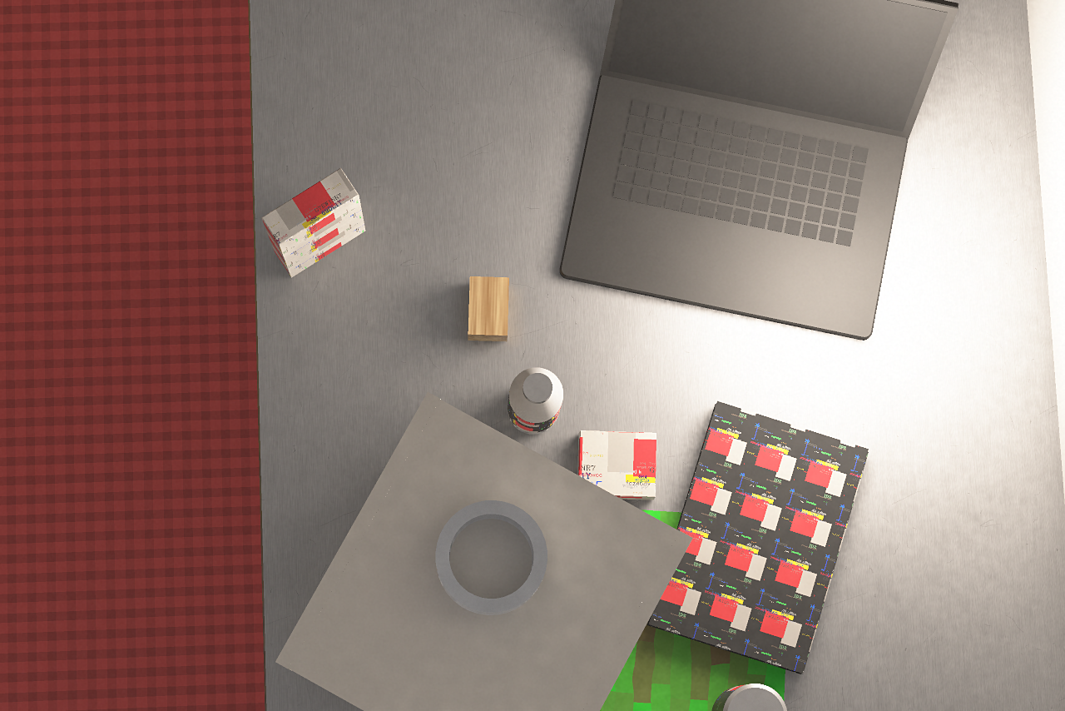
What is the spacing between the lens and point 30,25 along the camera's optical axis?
3388 mm

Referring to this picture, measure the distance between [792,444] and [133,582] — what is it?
43.34 inches

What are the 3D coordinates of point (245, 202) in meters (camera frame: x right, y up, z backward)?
(-0.400, 0.213, -3.357)

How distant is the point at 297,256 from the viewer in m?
2.522

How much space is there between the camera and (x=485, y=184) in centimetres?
262.4

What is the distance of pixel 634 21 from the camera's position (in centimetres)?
255.6

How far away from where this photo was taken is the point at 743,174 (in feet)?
8.603

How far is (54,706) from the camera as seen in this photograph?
3.241 m

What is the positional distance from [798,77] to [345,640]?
0.820 metres

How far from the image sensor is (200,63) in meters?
3.387

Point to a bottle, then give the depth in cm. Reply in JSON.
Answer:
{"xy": [534, 400], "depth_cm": 242.9}

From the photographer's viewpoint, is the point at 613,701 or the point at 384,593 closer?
the point at 384,593

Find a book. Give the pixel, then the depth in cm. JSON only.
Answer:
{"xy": [760, 537], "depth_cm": 254.9}

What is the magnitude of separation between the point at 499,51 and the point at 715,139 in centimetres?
25.6

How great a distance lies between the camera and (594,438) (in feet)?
8.379

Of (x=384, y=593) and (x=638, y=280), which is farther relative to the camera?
(x=638, y=280)

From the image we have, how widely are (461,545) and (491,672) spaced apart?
0.388ft

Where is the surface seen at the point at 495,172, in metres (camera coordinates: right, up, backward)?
(-0.040, 0.199, -2.627)
